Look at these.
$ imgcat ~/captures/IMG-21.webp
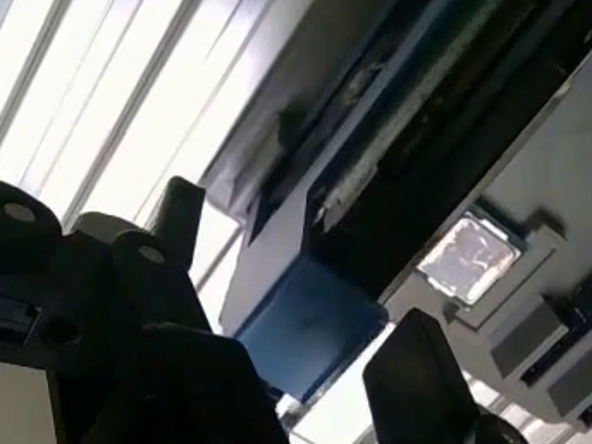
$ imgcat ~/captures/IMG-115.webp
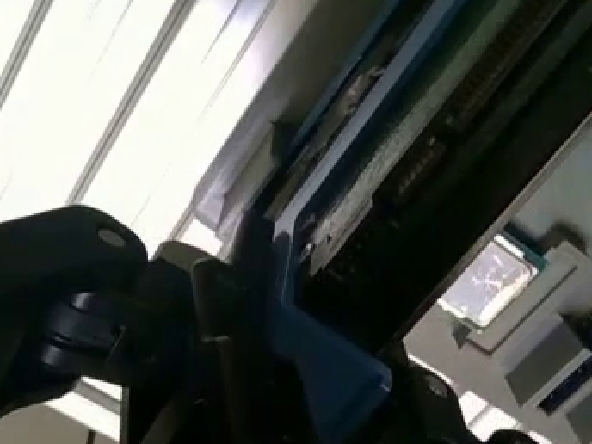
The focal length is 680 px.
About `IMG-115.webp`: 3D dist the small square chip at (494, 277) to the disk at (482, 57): 0.142 meters
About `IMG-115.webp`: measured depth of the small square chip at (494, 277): 0.250 meters
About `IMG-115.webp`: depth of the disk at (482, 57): 0.123 meters
